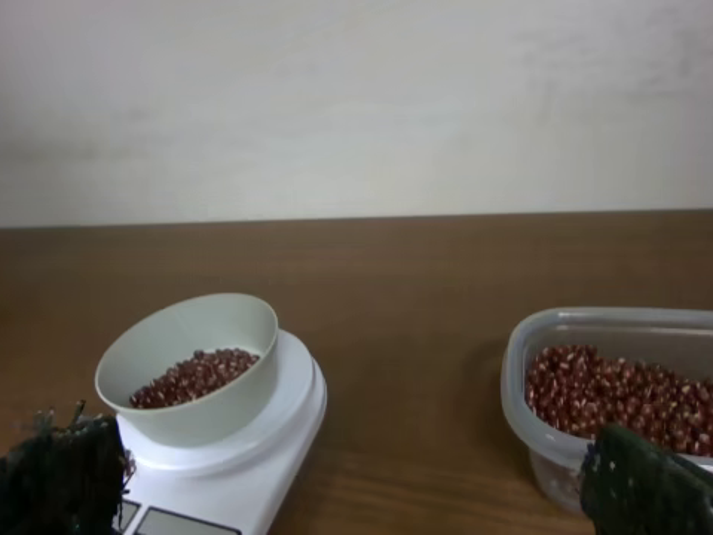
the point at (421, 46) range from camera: 0.545 m
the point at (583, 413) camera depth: 0.263 m
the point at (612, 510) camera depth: 0.086 m
